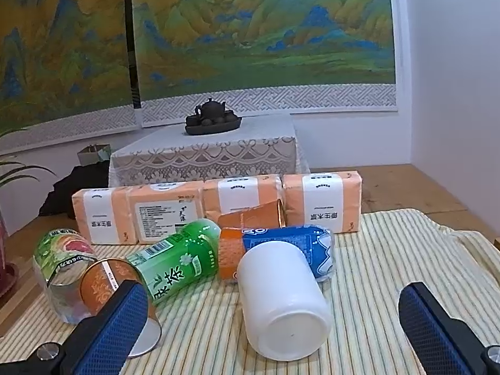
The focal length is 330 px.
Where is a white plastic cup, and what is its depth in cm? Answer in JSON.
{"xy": [286, 311], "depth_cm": 23.5}
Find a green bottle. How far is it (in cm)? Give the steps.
Location: (183, 258)
Endpoints: (168, 236), (194, 282)
Span in pixels = sqrt((194 - 168)^2 + (282 - 236)^2) = 53 px
True span: about 6.1 cm
Depth = focal length * true span / span in pixels = 330 * 6.1 / 53 = 38.0 cm
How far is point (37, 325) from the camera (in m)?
0.288
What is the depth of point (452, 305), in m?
0.298
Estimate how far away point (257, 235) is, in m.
0.360
